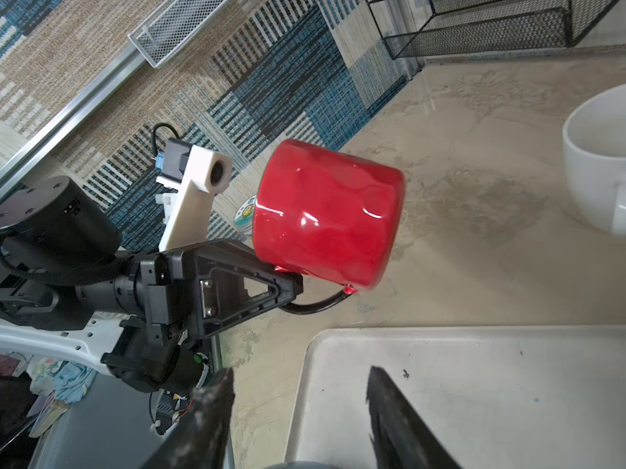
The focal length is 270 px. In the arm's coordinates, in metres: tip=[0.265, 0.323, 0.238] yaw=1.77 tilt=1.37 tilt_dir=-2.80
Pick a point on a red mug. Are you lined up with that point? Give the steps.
Red mug: at (328, 213)
Where the gripper would land if lowered straight down: below the picture
Gap right in the picture: about 0.018 m
Gap up in the picture: about 0.086 m
Picture right, in the arm's axes = (cos(yaw), sin(yaw)) = (cos(1.77), sin(1.77)) = (-0.198, 0.980)
Picture up, in the arm's axes = (-sin(yaw), cos(yaw)) = (-0.980, -0.198)
Move = gap right * picture right + gap up * picture up = 0.018 * (-0.198, 0.980) + 0.086 * (-0.980, -0.198) = (-0.088, 0.001) m
New position = tip + move = (0.265, 0.323) + (-0.088, 0.001) = (0.177, 0.324) m
Length of the move = sqrt((-0.088)^2 + 0.001^2) = 0.088 m
Lined up (within 0.02 m)? 0.088 >= 0.02, so no
